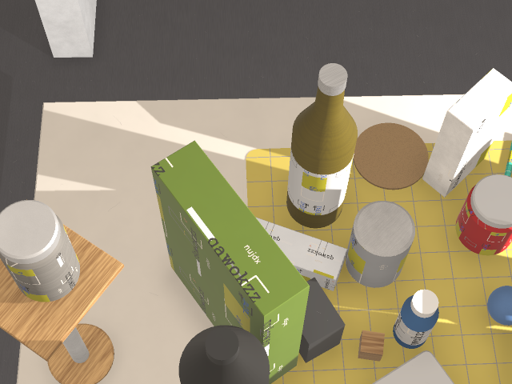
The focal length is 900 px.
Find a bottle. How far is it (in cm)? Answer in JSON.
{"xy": [322, 153], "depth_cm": 102.2}
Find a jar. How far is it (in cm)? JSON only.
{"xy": [38, 251], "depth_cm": 77.0}
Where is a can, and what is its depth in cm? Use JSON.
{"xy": [379, 243], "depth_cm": 106.4}
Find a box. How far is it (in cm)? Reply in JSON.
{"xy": [468, 132], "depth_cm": 107.0}
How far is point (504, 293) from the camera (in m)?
1.105
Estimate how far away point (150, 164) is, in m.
1.237
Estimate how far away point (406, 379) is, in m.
1.089
